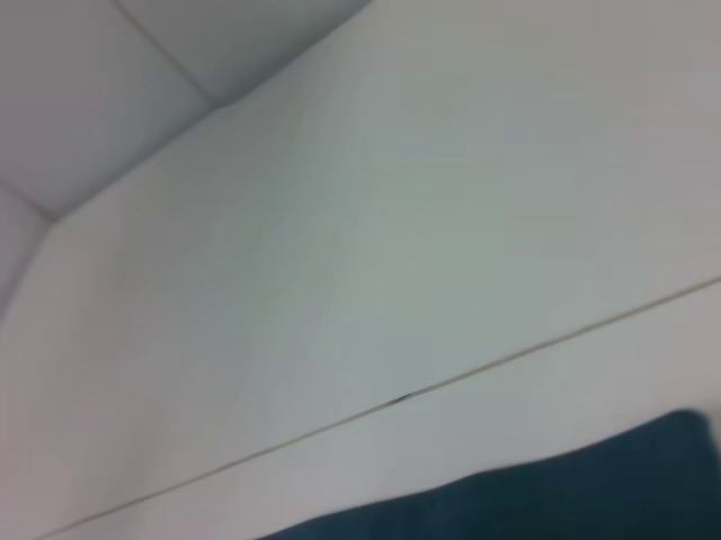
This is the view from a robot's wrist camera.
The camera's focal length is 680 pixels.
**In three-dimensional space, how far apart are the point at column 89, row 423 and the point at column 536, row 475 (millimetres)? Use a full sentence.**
A string stretched from the point at column 89, row 423 to the point at column 536, row 475 would measure 443 millimetres.

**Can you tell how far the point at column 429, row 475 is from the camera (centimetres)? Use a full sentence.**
Looking through the camera, the point at column 429, row 475 is about 35.2 centimetres away.

